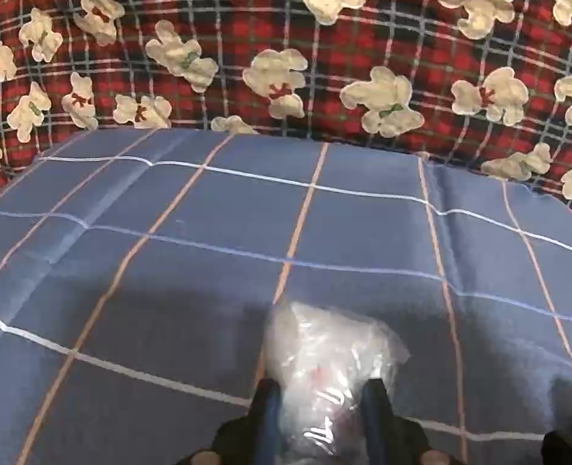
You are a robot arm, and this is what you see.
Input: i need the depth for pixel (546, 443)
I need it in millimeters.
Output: 103 mm
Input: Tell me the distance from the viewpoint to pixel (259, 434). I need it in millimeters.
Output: 83 mm
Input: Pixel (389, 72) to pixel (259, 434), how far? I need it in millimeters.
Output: 297 mm
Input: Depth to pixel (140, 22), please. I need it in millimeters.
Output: 293 mm
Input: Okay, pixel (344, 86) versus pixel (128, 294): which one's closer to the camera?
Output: pixel (128, 294)
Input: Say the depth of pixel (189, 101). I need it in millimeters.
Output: 355 mm
